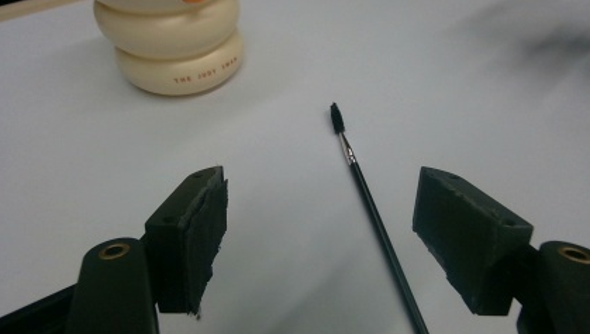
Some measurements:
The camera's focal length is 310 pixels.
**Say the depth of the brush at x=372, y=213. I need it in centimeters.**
18.8 centimeters

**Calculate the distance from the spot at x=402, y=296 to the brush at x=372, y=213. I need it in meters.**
0.049 meters

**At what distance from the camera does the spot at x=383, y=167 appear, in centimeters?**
21.3 centimeters

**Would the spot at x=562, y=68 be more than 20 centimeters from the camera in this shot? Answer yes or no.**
yes

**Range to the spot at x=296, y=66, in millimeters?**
279 millimeters

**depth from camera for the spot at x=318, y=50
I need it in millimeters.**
297 millimeters

